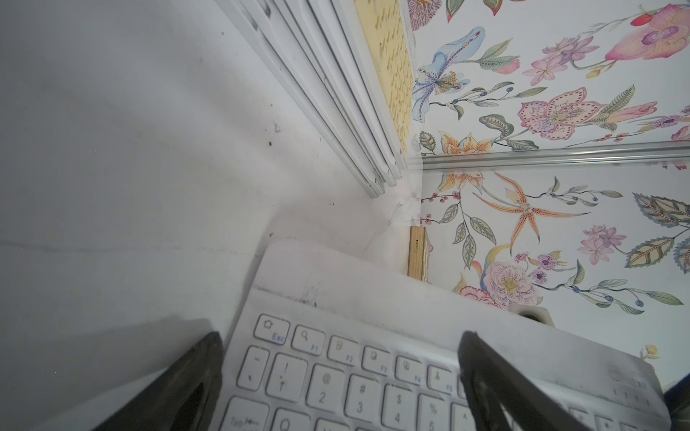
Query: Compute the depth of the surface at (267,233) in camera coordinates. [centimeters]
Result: The camera is 12.2 cm from the surface at (267,233).
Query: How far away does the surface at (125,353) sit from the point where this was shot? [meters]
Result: Roughly 0.069 m.
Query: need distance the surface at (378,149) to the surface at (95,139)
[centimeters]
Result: I get 18.7 cm.
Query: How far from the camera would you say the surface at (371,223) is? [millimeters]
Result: Maybe 276 mm.
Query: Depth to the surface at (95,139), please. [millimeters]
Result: About 62 mm from the camera.
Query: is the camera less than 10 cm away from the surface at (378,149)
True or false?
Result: False.
